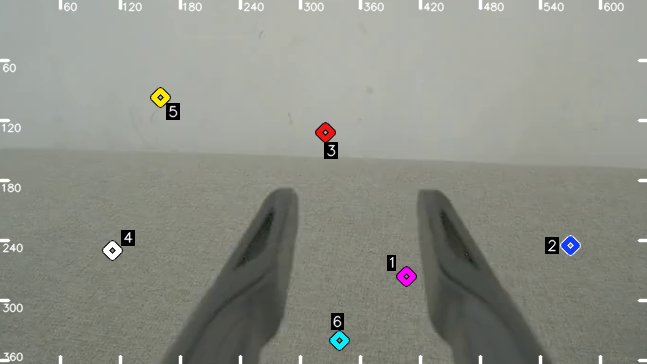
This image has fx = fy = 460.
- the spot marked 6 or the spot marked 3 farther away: The spot marked 3.
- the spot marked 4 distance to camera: 39 cm.
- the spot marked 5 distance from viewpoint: 75 cm.
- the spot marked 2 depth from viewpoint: 36 cm.
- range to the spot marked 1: 34 cm.
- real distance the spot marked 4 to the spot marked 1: 23 cm.
